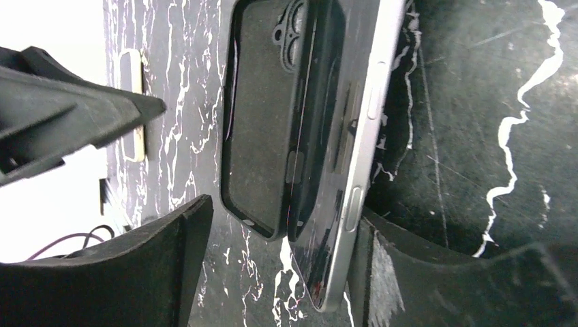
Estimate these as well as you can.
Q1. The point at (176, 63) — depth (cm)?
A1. In this image, the depth of the point at (176, 63) is roughly 30.2 centimeters.

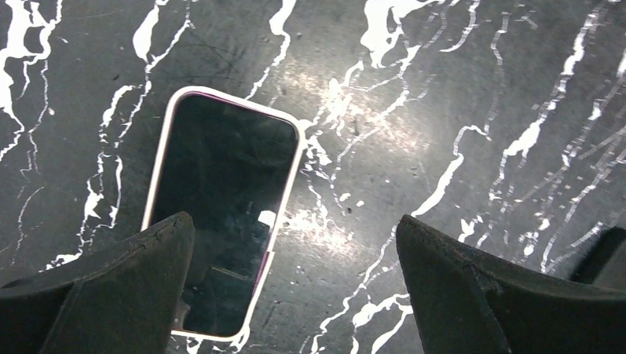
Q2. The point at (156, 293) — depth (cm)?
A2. In this image, the depth of the point at (156, 293) is roughly 10.9 centimeters.

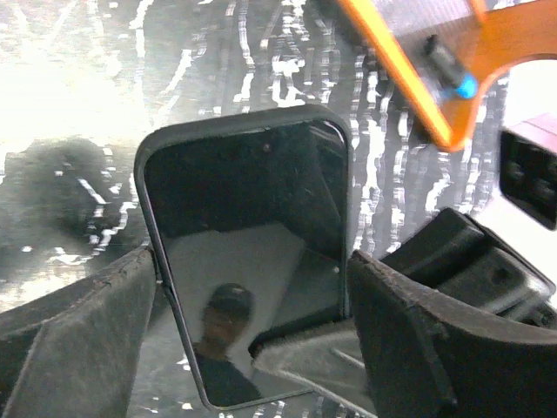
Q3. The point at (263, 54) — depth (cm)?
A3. In this image, the depth of the point at (263, 54) is roughly 26.2 centimeters.

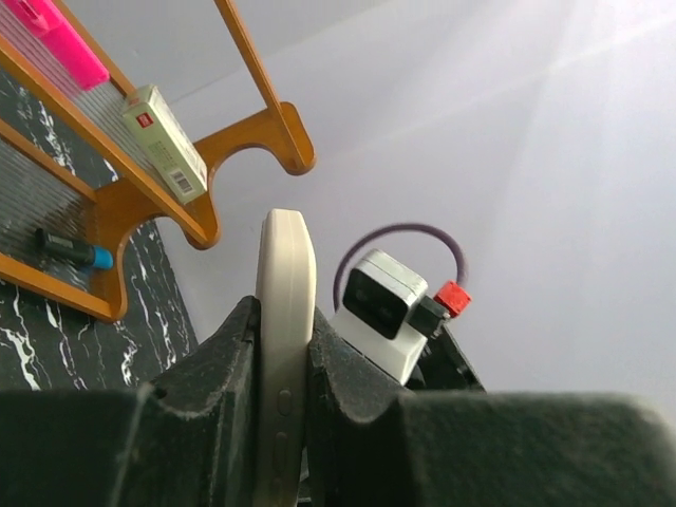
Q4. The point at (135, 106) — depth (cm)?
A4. In this image, the depth of the point at (135, 106) is roughly 40.3 centimeters.

